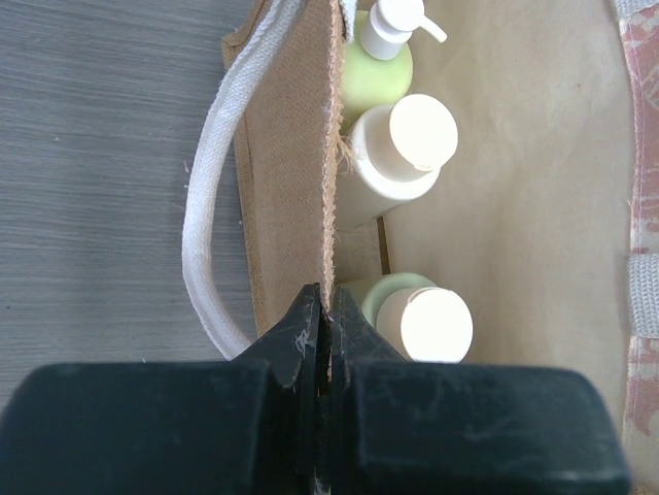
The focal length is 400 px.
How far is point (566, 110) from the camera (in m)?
0.232
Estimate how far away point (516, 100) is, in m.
0.257
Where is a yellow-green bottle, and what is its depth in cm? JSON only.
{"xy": [378, 69], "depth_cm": 26.6}
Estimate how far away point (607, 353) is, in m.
0.201
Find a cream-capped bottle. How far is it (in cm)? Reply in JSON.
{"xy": [404, 141], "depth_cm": 23.5}
